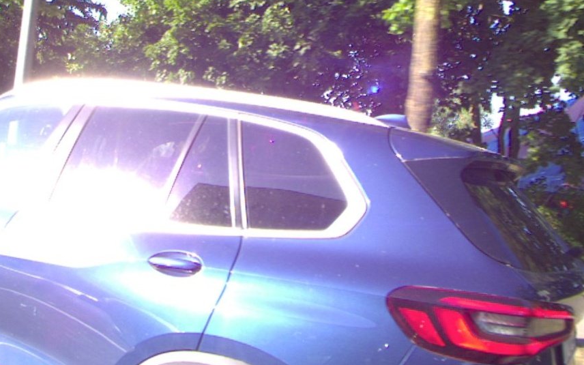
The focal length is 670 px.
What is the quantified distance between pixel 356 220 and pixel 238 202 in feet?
2.12

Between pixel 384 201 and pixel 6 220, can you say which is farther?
pixel 6 220

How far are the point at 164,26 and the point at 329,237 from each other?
53.7 ft

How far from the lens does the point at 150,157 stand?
105 inches

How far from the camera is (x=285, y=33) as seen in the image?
1581 centimetres

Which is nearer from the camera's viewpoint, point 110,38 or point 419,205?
point 419,205

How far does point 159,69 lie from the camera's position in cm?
1764

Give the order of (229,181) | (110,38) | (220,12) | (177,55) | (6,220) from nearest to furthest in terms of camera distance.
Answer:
(229,181) → (6,220) → (177,55) → (220,12) → (110,38)

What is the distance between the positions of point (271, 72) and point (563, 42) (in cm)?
623

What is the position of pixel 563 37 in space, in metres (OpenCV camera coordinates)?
(4.48, -2.33, 11.62)

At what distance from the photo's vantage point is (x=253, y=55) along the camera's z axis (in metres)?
15.6

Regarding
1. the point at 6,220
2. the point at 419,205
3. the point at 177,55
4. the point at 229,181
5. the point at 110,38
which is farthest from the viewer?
the point at 110,38

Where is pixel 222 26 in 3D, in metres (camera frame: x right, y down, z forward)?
(-1.64, -3.50, 15.55)

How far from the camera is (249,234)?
7.63 feet

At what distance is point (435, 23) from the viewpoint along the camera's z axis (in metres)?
5.91

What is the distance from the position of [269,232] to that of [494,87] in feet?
36.3

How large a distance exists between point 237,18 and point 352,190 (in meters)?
14.3

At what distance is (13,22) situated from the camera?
24308 millimetres

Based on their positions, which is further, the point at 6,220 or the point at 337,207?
the point at 6,220

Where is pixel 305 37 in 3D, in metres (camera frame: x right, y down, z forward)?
(0.26, -3.12, 15.01)

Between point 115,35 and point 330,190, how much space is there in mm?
20052

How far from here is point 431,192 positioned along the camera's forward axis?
2.26 meters

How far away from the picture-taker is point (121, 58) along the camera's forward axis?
2066cm
